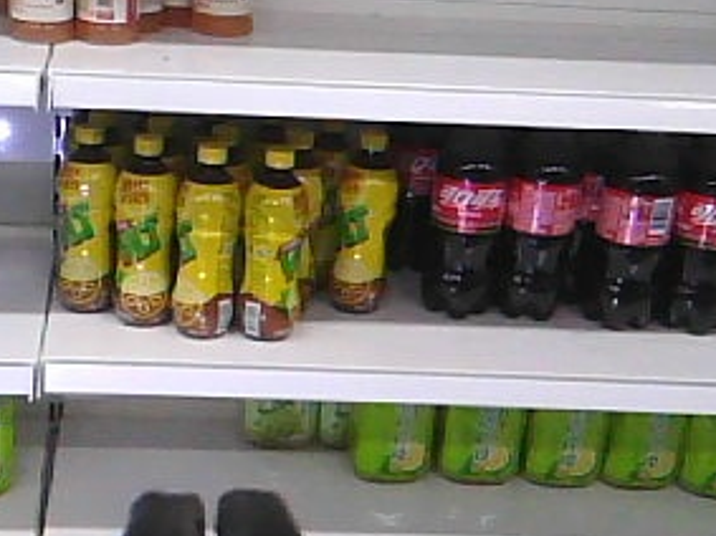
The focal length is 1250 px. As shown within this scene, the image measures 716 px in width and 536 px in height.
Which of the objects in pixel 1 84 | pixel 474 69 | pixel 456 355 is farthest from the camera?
pixel 456 355

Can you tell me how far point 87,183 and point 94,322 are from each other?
0.496 ft

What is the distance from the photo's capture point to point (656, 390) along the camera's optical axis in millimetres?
1337

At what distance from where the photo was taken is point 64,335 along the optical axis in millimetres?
1286

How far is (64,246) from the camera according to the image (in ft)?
4.32

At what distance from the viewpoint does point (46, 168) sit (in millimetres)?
1512

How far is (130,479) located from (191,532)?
1433 millimetres

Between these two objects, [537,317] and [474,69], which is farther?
[537,317]

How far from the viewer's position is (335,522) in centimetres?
147.0

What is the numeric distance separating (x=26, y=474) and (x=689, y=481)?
812mm

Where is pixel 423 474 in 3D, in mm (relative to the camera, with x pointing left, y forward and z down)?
(-80, 1580, 257)

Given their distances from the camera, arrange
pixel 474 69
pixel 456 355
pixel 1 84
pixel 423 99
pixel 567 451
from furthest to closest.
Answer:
1. pixel 567 451
2. pixel 456 355
3. pixel 474 69
4. pixel 423 99
5. pixel 1 84

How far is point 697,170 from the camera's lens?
139.7cm

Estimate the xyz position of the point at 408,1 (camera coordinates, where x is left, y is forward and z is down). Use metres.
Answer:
(-0.057, 1.489, -0.313)

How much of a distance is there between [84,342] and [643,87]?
607 mm

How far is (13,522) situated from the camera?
1.40 meters

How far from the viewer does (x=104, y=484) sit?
1.48m

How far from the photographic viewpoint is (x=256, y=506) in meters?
0.11

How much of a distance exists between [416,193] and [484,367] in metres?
0.22

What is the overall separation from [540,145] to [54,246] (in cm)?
58.1

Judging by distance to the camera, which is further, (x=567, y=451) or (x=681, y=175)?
(x=567, y=451)

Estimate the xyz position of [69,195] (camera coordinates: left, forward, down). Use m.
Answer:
(0.301, 1.289, -0.076)

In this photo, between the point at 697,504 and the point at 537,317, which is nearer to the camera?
the point at 537,317
